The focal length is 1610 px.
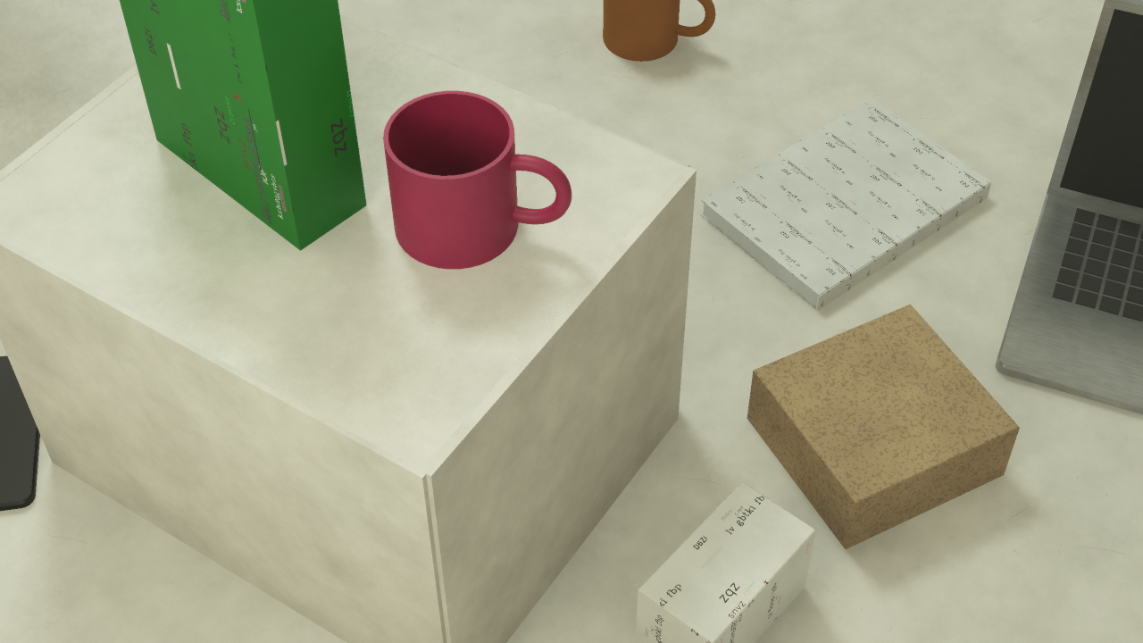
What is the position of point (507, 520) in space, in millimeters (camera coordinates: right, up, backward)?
(-41, -128, -1033)

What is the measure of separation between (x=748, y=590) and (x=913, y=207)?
0.46 m

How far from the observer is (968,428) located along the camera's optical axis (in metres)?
1.18

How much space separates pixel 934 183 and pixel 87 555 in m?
0.77

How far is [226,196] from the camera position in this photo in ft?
3.44

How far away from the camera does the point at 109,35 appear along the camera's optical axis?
157.9 cm

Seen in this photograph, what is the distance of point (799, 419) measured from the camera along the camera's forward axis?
46.70 inches

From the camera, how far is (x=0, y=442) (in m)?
1.24

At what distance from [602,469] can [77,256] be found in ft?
1.28

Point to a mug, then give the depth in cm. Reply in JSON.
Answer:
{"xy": [462, 203], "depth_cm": 96.3}

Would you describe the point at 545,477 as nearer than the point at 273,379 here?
No

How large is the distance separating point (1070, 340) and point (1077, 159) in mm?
178

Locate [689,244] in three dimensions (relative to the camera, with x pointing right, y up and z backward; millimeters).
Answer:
(82, 53, -1113)

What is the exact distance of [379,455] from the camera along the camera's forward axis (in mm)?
912

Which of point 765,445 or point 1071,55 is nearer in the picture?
point 765,445

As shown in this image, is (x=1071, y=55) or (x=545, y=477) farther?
(x=1071, y=55)

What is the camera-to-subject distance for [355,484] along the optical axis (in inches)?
37.59

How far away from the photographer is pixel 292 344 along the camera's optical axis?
96.5 cm
